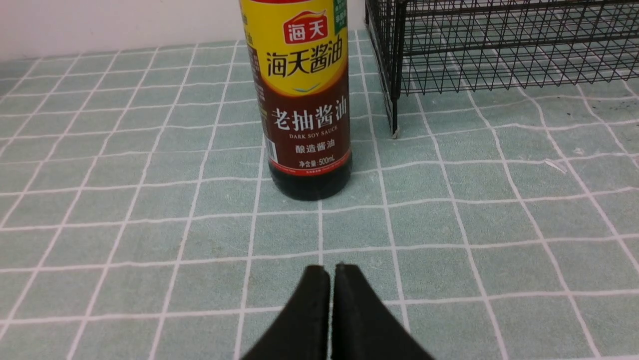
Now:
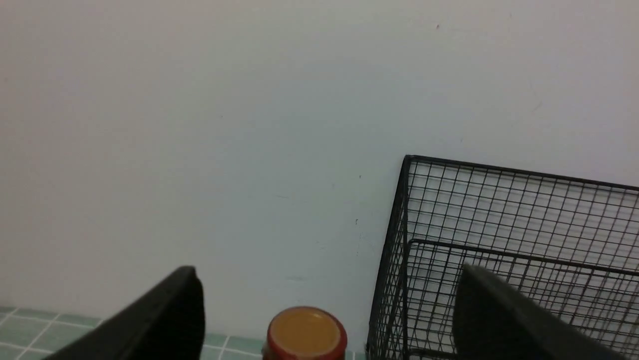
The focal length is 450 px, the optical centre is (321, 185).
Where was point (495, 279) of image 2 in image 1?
on the gripper
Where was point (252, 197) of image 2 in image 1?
out of view
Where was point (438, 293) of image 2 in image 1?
out of view
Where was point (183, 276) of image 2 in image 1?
on the gripper
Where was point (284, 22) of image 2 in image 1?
out of view
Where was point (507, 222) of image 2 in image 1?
out of view
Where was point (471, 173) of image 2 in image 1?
out of view
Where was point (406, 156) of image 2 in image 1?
out of view
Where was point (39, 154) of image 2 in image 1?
out of view
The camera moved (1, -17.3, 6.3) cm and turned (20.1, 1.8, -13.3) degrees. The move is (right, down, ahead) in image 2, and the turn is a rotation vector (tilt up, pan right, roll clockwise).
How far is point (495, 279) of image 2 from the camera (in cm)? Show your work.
In image 1: it moves with the camera, so can't triangulate
Estimated depth ≈ 10.5 cm
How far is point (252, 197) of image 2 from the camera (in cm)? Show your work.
In image 1: out of view, so can't triangulate
Estimated depth ≈ 44.5 cm
